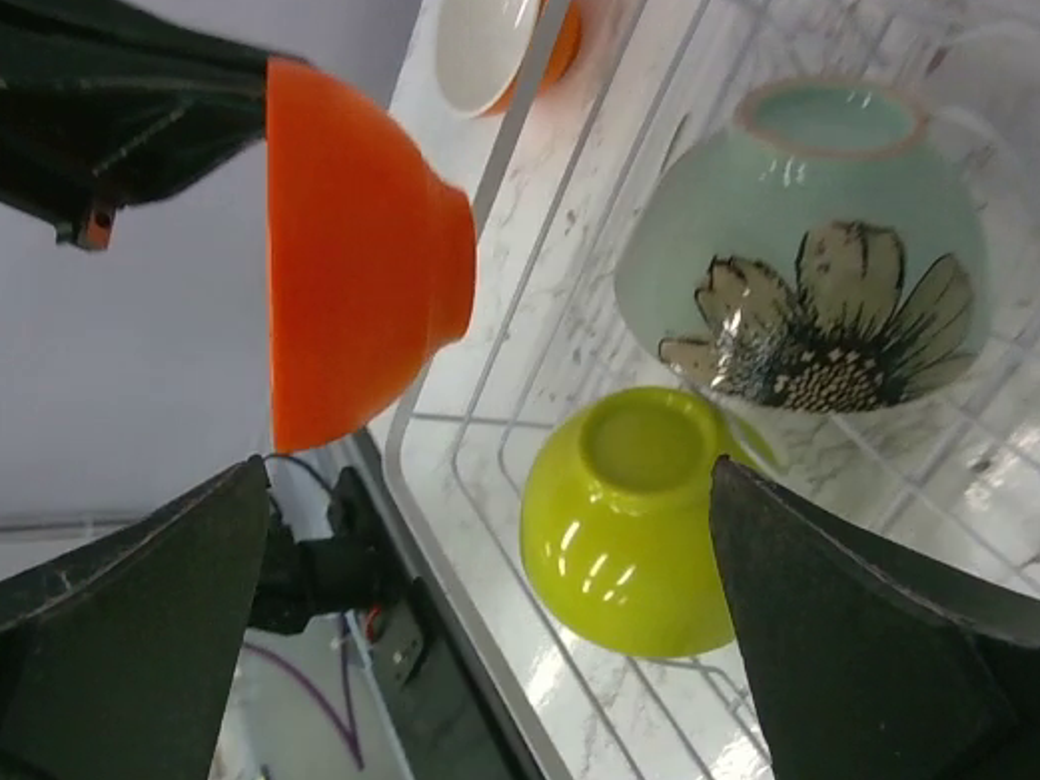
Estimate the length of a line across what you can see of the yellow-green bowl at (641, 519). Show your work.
Real span ≈ 9.8 cm
Edge pixels: (607, 649), (672, 389)
Span in pixels = √((672 − 607)² + (649 − 389)²) = 268 px
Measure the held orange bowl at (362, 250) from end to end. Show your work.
Real span ≈ 8.7 cm
Edge pixels: (369, 101), (374, 416)
Span in pixels = √((374 − 369)² + (416 − 101)²) = 315 px
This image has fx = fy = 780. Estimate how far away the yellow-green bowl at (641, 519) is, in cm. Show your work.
Depth = focal length × real span / span in pixels = 780 × 9.8 / 268 = 28.5 cm
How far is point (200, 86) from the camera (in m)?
0.230
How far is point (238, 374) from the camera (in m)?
0.877
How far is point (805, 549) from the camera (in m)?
0.104
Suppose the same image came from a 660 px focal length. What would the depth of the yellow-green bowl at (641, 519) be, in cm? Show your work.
Depth = focal length × real span / span in pixels = 660 × 9.8 / 268 = 24.1 cm
